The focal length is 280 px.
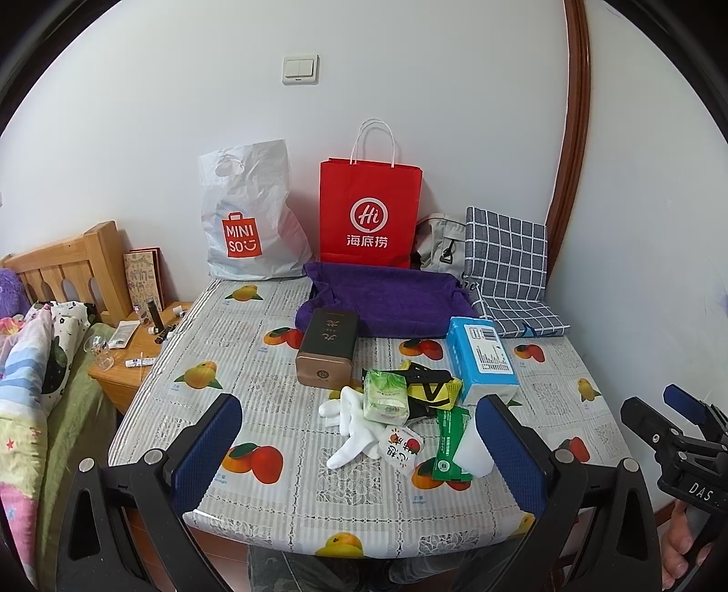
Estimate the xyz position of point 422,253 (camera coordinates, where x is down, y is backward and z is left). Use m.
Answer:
(-0.160, -0.687, -0.159)

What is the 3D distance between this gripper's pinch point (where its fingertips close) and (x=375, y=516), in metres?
0.237

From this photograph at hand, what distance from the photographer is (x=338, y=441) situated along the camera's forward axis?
343 mm

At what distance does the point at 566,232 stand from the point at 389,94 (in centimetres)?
67.0

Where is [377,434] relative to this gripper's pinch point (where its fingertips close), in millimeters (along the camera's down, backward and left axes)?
(112, -196, -23)

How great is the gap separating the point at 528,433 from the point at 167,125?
3.085ft

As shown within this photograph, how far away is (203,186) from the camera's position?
495 millimetres

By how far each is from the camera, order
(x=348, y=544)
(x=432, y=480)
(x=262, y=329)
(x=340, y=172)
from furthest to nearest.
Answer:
(x=340, y=172)
(x=262, y=329)
(x=432, y=480)
(x=348, y=544)

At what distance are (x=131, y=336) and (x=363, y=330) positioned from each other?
2.427 ft

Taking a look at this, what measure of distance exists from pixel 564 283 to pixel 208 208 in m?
1.012

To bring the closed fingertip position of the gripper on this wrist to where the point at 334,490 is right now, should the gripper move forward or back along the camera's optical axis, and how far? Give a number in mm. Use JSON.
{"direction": "forward", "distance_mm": 157}

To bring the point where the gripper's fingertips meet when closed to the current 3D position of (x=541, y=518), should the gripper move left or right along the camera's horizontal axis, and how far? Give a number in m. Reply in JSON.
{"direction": "right", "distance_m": 0.046}

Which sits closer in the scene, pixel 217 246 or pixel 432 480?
pixel 432 480

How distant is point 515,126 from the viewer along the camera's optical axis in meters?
0.562

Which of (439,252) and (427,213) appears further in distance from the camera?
(427,213)

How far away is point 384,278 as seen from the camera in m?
0.661

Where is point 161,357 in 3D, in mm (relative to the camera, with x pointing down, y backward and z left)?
(74, -413, 361)

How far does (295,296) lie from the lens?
596 mm

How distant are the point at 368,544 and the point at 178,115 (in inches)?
39.11

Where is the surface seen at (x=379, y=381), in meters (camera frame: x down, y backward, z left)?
(0.087, -0.365, -0.026)

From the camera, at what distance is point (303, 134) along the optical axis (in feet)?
1.918

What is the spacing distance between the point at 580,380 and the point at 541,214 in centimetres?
54.9

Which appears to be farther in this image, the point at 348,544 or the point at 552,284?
the point at 552,284

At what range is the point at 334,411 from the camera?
35.6 centimetres

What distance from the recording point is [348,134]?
59.2 centimetres

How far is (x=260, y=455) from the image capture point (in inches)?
12.24

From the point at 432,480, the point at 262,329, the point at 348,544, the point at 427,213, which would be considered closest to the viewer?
the point at 348,544
